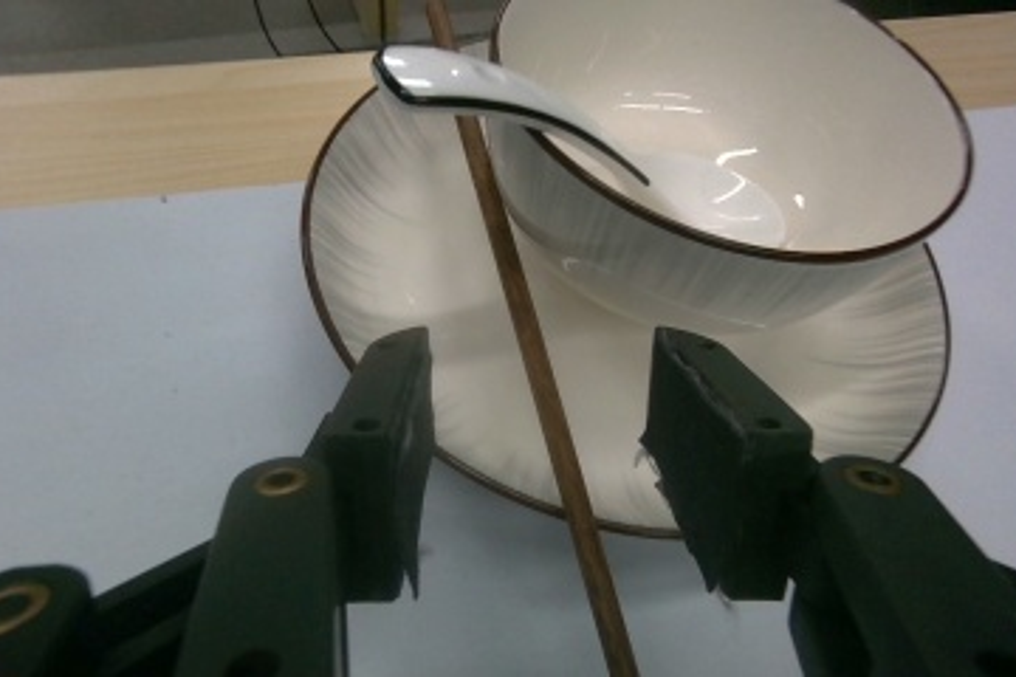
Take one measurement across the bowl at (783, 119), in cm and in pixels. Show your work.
Real size ≈ 10.5 cm
Edge pixels: (495, 166), (969, 166)
Size in the image = 969 - 495 = 474 px
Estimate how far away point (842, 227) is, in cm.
15.7
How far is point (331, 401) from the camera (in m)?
0.16
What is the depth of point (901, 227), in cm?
13.4
